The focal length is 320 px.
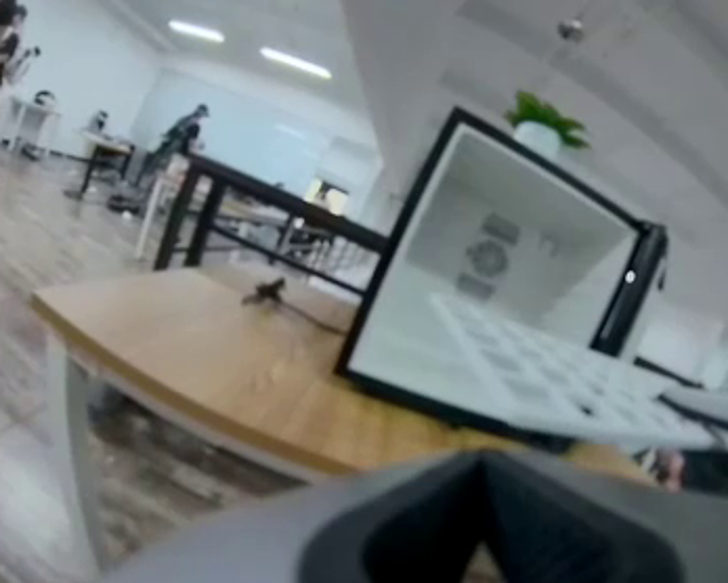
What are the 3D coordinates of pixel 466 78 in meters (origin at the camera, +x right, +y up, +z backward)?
(1.089, 2.659, -3.325)

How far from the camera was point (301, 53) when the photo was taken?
3.890 meters

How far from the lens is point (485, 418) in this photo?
1.606ft

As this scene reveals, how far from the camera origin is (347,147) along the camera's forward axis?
4.724m

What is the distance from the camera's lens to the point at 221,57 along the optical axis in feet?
14.273

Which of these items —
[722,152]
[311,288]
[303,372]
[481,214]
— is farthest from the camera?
[722,152]

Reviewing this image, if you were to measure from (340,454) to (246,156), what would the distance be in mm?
5076

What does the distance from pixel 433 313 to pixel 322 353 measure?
0.244 meters

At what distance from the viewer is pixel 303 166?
4585 mm

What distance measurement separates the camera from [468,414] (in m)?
0.491

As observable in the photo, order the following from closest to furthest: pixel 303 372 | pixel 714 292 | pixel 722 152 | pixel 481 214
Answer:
pixel 303 372, pixel 481 214, pixel 722 152, pixel 714 292

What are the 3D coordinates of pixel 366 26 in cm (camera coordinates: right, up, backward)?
(-10.9, 170.3, -175.4)

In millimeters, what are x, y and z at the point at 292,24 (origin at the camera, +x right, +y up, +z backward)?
(-1196, 3475, -3647)

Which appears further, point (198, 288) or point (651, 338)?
point (651, 338)

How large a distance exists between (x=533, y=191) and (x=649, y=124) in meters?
3.490

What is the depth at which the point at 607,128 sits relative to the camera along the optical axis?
8.710 ft

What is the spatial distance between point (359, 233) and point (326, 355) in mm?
615

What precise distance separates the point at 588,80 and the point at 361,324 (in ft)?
11.586

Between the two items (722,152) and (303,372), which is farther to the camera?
(722,152)

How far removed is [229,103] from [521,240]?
5306mm

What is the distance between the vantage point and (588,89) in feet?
7.699

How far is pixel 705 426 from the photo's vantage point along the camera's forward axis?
0.113 metres

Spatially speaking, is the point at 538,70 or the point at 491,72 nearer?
the point at 538,70
